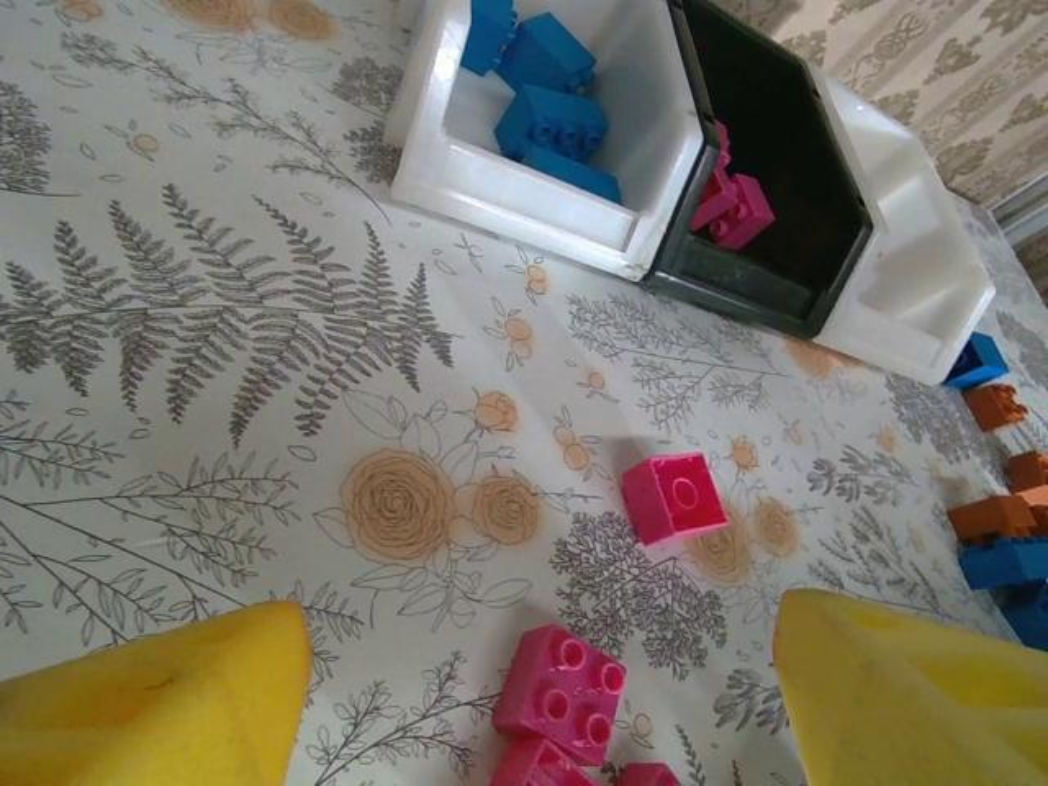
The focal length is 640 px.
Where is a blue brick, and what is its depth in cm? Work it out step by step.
Location: (544, 56)
Edge pixels: (520, 89), (572, 36)
Size in the image = √((572 − 520)² + (89 − 36)²) = 74 px
Actual size ≈ 4.0 cm
Distance from the camera = focal length × actual size / size in the image = 640 × 4.0 / 74 = 34.6 cm
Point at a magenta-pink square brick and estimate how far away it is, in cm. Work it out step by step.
Location: (562, 691)
Edge pixels: (509, 671), (615, 712)
Size in the image = √((615 − 509)² + (712 − 671)²) = 114 px
Actual size ≈ 3.5 cm
Distance from the camera = focal length × actual size / size in the image = 640 × 3.5 / 114 = 19.6 cm
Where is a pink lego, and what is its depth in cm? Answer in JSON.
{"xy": [533, 762], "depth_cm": 17.7}
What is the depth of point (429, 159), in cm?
24.1
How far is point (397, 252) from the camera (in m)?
0.265
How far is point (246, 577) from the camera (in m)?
0.183
